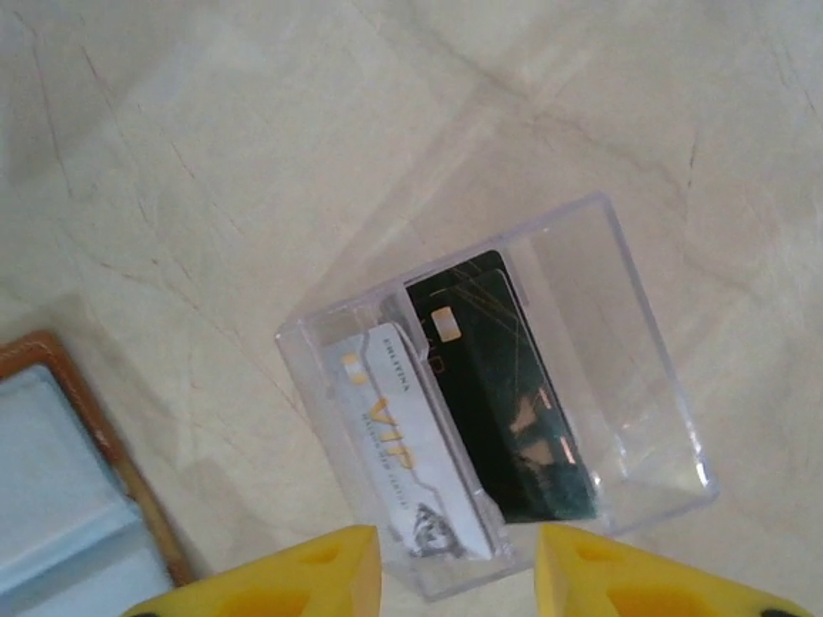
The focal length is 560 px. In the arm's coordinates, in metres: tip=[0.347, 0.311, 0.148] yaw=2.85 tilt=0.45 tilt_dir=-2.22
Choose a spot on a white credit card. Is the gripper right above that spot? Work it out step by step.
White credit card: at (425, 495)
Going straight down, the gripper lands at: (409, 438)
Offset right in the picture: about 0.005 m
Offset up in the picture: about -0.021 m
Picture right, in the arm's axes = (cos(yaw), sin(yaw)) = (cos(2.85), sin(2.85)) = (-0.958, 0.287)
Picture up, in the arm's axes = (-sin(yaw), cos(yaw)) = (-0.287, -0.958)
Move = offset right * picture right + offset up * picture up = 0.005 * (-0.958, 0.287) + (-0.021) * (-0.287, -0.958) = (0.001, 0.022) m
Goal = tip + move = (0.347, 0.311) + (0.001, 0.022) = (0.348, 0.333) m
Distance to move = sqrt(0.001^2 + 0.022^2) = 0.022 m
Lined up (within 0.02 m)? 0.022 >= 0.02, so no
